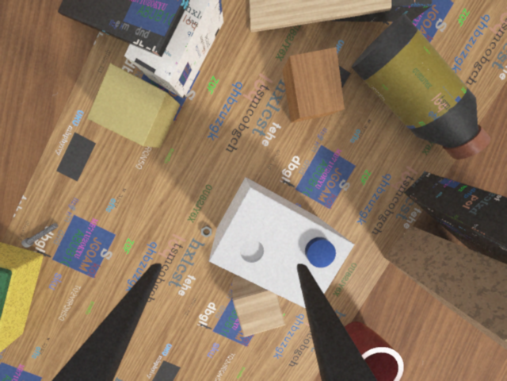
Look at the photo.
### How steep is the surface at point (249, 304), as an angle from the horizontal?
About 0°.

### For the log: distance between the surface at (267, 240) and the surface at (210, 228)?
About 3.3 in.

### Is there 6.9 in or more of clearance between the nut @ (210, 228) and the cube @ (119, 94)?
No.

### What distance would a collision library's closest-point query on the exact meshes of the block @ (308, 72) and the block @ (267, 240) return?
About 2.6 in.

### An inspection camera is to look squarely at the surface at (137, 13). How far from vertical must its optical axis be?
About 31°.

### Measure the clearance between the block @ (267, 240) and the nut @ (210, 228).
About 0.2 in.

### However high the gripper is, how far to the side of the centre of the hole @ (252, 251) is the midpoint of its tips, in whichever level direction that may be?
About 0.7 in.

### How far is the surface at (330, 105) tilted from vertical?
About 90°.

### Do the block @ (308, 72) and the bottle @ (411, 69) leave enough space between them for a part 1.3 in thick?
No.

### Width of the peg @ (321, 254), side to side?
About 0.8 in.

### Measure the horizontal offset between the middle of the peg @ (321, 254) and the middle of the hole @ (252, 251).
About 1.8 in.

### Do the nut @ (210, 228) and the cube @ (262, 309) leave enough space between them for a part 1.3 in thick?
Yes.

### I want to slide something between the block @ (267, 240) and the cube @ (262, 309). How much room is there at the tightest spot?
About 0.4 in.

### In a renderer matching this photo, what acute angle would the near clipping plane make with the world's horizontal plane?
About 9°.

